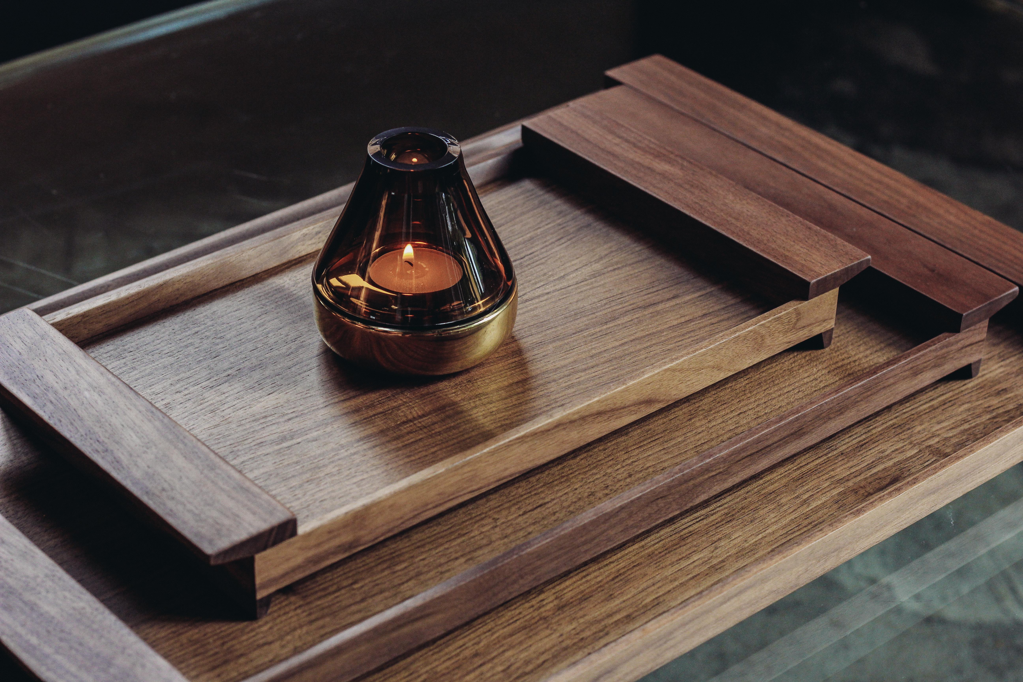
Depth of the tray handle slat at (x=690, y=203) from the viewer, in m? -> The tray handle slat at (x=690, y=203) lies at roughly 0.856 m from the camera.
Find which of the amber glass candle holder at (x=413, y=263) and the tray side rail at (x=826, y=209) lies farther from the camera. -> Of the two, the amber glass candle holder at (x=413, y=263) and the tray side rail at (x=826, y=209), the farther is the tray side rail.
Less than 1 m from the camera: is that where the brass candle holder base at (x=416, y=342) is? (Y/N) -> Y
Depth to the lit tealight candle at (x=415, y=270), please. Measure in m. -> The distance between the lens and the lit tealight candle at (x=415, y=270) is 0.754 m.
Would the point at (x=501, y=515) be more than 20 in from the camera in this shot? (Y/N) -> Y
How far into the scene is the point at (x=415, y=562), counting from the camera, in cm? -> The point at (x=415, y=562) sits 73.0 cm from the camera.
